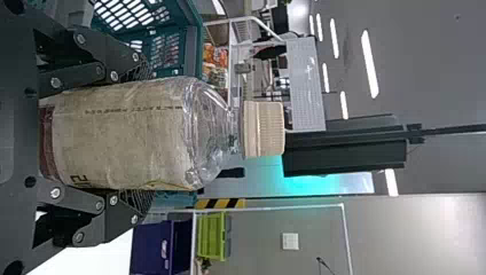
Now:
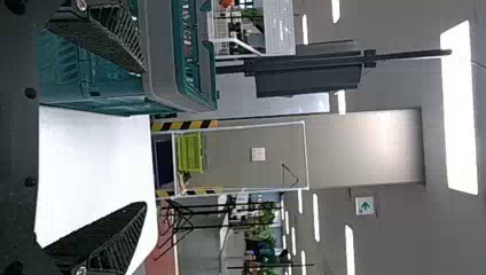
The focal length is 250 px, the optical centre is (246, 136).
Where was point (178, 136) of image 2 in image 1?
[200, 216]
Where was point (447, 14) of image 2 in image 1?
out of view
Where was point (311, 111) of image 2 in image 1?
[351, 192]
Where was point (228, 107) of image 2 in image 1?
[256, 184]
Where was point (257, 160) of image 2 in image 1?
[288, 249]
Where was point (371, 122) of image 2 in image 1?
[431, 207]
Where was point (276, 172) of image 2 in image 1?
[311, 266]
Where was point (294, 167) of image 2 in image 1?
[332, 263]
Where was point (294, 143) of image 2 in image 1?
[332, 230]
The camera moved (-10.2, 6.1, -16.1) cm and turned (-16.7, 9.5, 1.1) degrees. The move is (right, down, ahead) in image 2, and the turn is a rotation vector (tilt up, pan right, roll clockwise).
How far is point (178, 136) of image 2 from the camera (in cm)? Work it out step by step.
Match in image 1: (200, 216)
Lens distortion: small
With the camera's turn undone = (200, 216) rotated by (16.7, -9.5, -1.1) degrees = (159, 143)
Shift in x = 159 - 178 = -19 px
Pixels from centre = 159 - 246 = -87 px
Depth = (focal length · move right - pixels from centre · move ahead) / shift = (250 · (-10.2) - (-87) · (-16.1)) / (-19) = (-2550 - 1400.7) / (-19) = -3950.7 / (-19) = 207.9 cm
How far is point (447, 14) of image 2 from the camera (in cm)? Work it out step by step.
Match in image 1: out of view, so can't triangulate
Estimated depth ≈ 202.2 cm
